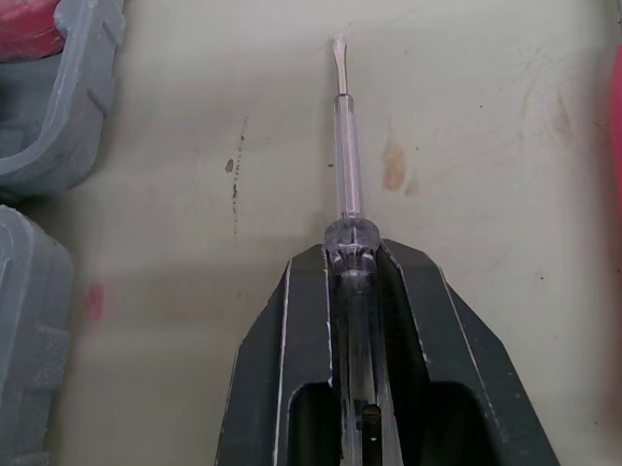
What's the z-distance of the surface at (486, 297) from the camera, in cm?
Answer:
9.3 cm
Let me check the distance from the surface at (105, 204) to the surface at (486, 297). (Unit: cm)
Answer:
9.9 cm
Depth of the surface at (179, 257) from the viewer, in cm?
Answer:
10.6 cm
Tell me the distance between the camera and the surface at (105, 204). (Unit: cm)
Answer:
11.3 cm
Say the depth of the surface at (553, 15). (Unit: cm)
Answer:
11.7 cm
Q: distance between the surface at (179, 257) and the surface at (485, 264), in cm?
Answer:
7.4 cm
